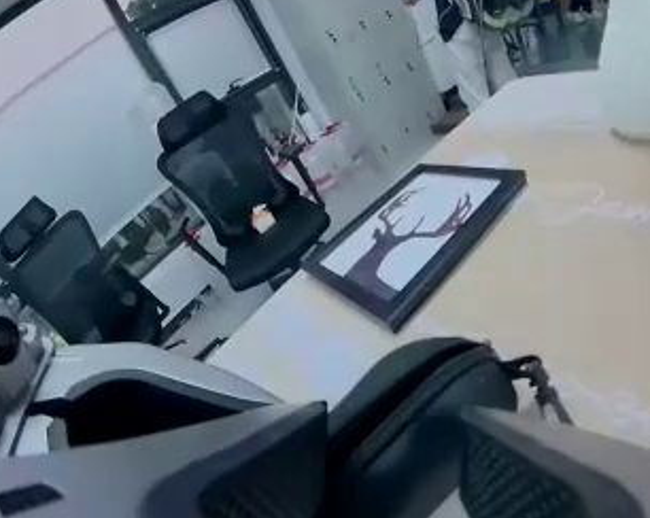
I'm trying to figure out how much farther back point (330, 77) is than point (636, 54). Any idea? [millimetres] -> 1994 millimetres
How far do you reckon point (336, 296) is from point (536, 198)? [millimetres] -> 207 millimetres
The case near (406, 423) — depth? [millimetres]
(Use "unknown" if it's out of view.) -> 113 millimetres
